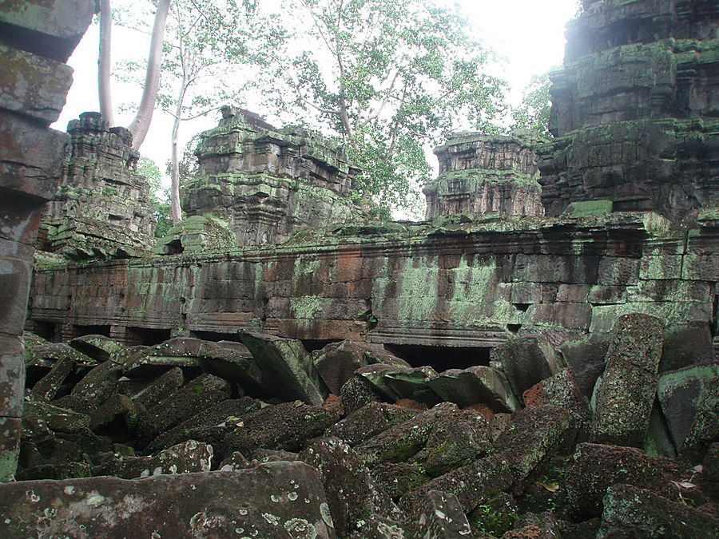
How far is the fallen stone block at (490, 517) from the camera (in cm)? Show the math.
Edge pixels: (471, 529), (515, 501)
Physical size ≈ 26.8 cm
Apparent size = sqrt((515 - 471)^2 + (529 - 501)^2) = 52 px
Focal length ≈ 640 px
Depth = focal length * physical size / apparent size = 640 * 26.8 / 52 = 329.8 cm
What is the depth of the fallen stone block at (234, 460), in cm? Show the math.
Edge pixels: (218, 468), (250, 462)
Physical size ≈ 15.5 cm
Apparent size = sqrt((250 - 218)^2 + (468 - 462)^2) = 33 px
Depth = focal length * physical size / apparent size = 640 * 15.5 / 33 = 300.6 cm
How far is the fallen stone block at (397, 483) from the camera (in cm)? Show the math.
Edge pixels: (382, 489), (420, 466)
Physical size ≈ 26.5 cm
Apparent size = sqrt((420 - 382)^2 + (489 - 466)^2) = 44 px
Depth = focal length * physical size / apparent size = 640 * 26.5 / 44 = 385.5 cm
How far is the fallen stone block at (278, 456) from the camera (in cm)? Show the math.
Edge pixels: (252, 457), (298, 454)
Physical size ≈ 26.1 cm
Apparent size = sqrt((298 - 252)^2 + (457 - 454)^2) = 46 px
Depth = focal length * physical size / apparent size = 640 * 26.1 / 46 = 363.1 cm
